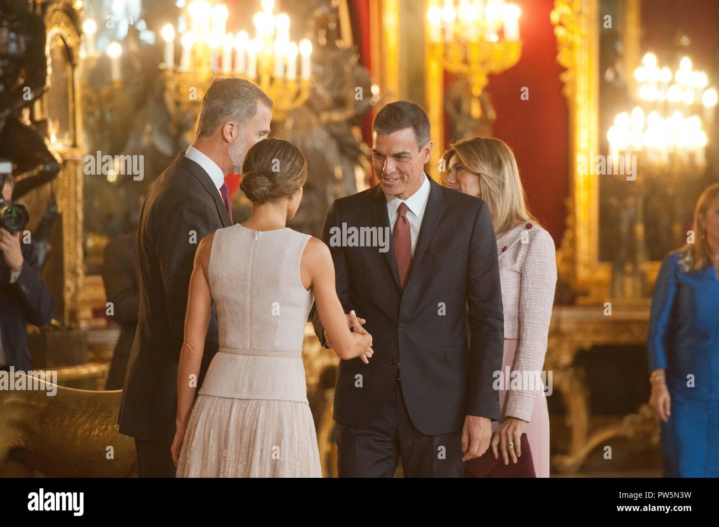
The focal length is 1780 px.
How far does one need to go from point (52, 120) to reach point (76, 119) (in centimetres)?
14

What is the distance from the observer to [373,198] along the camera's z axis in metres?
6.09

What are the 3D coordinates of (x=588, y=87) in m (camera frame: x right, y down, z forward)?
(1.97, -1.51, 15.24)

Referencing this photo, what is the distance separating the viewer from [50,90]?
11078 millimetres

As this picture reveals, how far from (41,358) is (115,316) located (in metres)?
1.27

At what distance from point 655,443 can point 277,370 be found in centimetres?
1038

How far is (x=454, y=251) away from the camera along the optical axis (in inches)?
226

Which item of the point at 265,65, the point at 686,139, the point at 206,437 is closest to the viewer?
the point at 206,437

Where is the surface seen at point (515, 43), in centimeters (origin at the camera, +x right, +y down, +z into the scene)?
(124, -175, 1418)

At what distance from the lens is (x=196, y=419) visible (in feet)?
16.8

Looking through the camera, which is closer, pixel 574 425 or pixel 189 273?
pixel 189 273

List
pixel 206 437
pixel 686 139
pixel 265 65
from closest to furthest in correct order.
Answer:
pixel 206 437, pixel 265 65, pixel 686 139

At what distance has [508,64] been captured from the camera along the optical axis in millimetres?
14492

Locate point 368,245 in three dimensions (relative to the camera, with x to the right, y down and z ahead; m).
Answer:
(0.03, -0.06, 5.85)

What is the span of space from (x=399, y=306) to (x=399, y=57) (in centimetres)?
930

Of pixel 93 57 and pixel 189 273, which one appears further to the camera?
pixel 93 57

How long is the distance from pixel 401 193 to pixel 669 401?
3113mm

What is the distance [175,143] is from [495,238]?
728cm

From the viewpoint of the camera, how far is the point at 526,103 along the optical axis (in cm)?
1536

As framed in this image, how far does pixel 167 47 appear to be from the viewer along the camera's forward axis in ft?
39.3

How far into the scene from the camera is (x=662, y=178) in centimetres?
1523

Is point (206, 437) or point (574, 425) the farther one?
point (574, 425)

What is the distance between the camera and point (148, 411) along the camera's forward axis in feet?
18.3
